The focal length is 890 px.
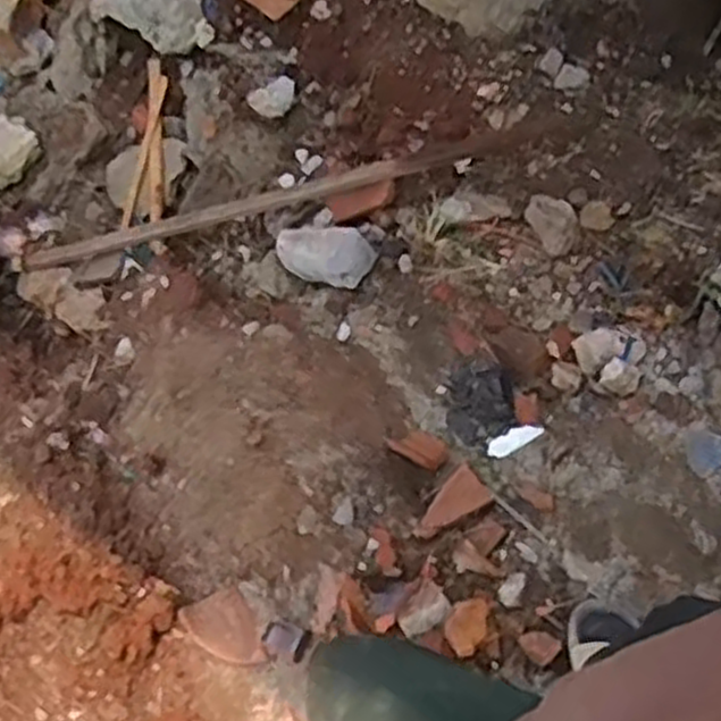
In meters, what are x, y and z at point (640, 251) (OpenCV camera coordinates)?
(0.417, -0.162, 1.330)

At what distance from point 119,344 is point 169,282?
0.443 ft

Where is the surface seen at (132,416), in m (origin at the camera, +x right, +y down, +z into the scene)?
(-0.363, 0.089, 1.411)

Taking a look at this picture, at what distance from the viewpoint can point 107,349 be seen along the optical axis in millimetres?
1512

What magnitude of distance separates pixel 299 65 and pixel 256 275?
39.1cm

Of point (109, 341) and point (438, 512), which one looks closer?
point (438, 512)

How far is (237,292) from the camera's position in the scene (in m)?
1.535

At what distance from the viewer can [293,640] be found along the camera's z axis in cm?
123.2

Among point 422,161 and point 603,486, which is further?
point 422,161

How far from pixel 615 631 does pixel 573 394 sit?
0.345m

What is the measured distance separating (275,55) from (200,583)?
0.946 m

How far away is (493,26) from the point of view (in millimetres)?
1477

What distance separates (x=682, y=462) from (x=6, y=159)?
1.366m

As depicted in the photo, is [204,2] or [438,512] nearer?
[438,512]

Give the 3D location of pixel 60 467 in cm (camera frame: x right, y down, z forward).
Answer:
(-46.6, 16.6, 137.7)

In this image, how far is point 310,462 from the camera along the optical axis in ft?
4.403

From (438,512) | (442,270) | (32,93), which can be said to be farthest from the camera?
(32,93)

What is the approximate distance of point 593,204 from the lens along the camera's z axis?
1.399 meters

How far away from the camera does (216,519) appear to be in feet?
4.329

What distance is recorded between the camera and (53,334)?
171.3 cm

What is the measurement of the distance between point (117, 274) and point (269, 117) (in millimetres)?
401

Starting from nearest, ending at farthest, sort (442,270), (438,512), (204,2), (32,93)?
(438,512) < (442,270) < (204,2) < (32,93)

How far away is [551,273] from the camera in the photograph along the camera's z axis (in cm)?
141.2
